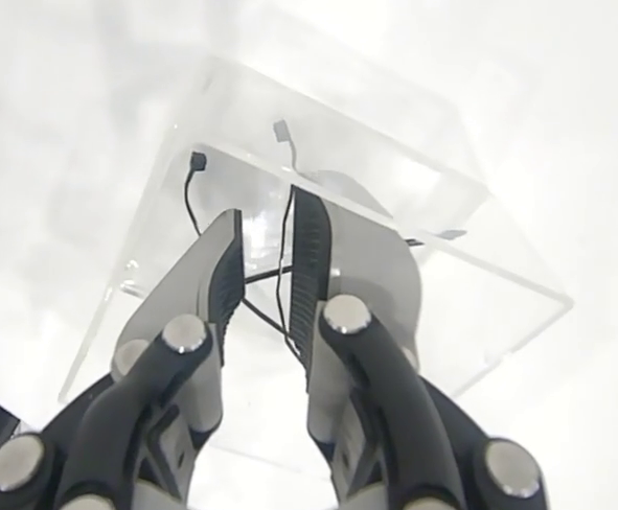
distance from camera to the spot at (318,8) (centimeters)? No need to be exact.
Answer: Approx. 10 centimeters.
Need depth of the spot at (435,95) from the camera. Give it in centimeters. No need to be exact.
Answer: Approx. 12 centimeters.
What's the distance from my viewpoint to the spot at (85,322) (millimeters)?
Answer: Approx. 169 millimeters.
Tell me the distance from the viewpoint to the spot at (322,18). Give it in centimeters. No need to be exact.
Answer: Approx. 11 centimeters.
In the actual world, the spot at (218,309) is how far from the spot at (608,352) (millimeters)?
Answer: Approx. 158 millimeters.
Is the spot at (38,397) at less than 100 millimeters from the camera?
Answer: No.
